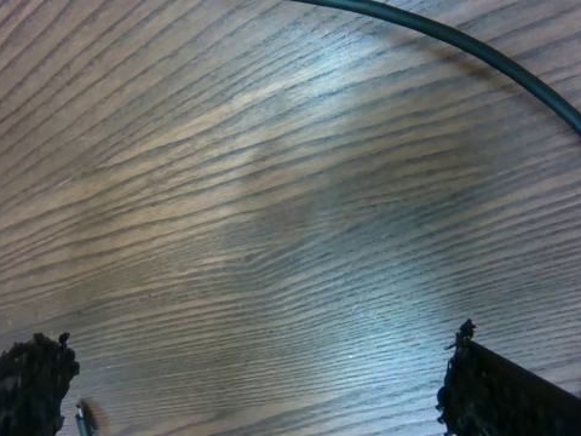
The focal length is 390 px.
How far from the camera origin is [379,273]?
189mm

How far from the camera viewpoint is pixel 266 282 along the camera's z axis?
0.204 metres

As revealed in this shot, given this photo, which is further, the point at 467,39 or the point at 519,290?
the point at 519,290

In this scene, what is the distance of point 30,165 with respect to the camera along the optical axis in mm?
211

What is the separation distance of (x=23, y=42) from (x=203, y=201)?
123 millimetres

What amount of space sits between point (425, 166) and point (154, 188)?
0.131m

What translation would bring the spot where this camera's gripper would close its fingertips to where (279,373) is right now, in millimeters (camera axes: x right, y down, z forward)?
(0, 53, 126)

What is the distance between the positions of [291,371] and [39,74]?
20.7cm

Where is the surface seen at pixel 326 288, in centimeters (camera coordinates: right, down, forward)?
(1.7, 3.5, 19.8)

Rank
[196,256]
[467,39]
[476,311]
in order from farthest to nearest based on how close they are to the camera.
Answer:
[196,256] → [476,311] → [467,39]

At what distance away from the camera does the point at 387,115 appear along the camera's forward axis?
0.166m

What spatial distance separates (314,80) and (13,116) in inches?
6.52

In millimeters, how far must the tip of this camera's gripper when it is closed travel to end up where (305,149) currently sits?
106

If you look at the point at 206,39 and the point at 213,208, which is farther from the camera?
the point at 213,208

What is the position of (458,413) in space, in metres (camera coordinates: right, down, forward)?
(0.039, 0.045, 0.094)

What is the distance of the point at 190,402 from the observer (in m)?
0.243

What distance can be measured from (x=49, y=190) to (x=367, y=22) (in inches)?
7.42

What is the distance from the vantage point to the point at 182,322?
224 mm

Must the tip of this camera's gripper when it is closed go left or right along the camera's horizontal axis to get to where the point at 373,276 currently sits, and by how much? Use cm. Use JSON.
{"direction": "right", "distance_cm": 4.6}

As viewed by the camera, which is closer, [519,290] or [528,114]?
[528,114]

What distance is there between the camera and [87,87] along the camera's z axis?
18.9 centimetres

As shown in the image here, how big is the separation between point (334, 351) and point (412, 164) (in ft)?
0.343

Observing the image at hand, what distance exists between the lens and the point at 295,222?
0.190 metres

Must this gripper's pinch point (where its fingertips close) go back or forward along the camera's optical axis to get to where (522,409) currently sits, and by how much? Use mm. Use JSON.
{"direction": "back", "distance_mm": 22}

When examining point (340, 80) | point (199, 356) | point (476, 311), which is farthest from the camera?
point (199, 356)

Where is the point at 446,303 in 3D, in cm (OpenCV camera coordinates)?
(7.2, 4.0, 18.7)

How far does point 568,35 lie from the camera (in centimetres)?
14.5
